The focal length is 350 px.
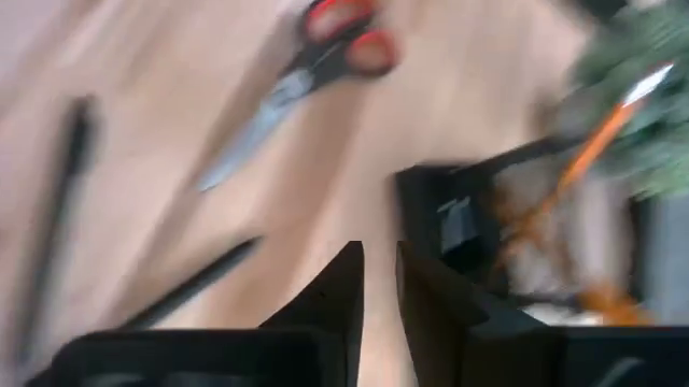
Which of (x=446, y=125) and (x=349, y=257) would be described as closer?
(x=349, y=257)

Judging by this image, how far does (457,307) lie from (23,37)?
24.8 cm

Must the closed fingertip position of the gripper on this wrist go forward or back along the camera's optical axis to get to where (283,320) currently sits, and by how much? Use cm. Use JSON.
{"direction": "back", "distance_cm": 4.9}

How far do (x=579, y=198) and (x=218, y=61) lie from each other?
0.345 m

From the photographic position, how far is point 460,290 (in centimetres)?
7.1

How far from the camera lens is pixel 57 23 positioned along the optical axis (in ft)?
0.621

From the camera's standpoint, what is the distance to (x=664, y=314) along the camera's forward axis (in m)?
0.348

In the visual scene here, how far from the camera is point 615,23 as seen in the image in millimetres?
274

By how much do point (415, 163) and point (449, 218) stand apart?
2.03 inches

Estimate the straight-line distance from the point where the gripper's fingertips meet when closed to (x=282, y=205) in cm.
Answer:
12.8

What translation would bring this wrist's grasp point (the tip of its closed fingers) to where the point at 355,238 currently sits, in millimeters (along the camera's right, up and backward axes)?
(-8, -12, -132)

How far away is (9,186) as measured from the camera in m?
0.169

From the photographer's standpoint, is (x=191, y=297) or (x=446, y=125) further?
(x=446, y=125)

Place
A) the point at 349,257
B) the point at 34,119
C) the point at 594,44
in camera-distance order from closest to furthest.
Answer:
1. the point at 349,257
2. the point at 34,119
3. the point at 594,44

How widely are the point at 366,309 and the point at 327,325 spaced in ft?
0.613

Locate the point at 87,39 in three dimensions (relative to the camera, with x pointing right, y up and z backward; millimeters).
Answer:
(-148, 87, -194)

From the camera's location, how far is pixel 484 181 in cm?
24.4

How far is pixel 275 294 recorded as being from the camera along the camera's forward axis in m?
0.213

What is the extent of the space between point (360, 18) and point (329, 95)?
0.220 feet

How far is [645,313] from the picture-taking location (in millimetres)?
343

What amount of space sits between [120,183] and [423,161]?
203 millimetres

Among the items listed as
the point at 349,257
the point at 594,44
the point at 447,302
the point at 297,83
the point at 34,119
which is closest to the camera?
the point at 447,302

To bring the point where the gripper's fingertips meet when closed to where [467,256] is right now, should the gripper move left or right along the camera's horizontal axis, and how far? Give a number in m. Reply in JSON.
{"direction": "right", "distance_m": 0.070}

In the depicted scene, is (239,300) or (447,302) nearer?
(447,302)

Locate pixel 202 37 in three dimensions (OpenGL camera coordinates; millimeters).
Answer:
(-95, 100, -221)

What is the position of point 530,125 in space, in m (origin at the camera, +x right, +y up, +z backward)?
(0.171, 0.066, -0.334)

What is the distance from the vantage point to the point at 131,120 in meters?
0.196
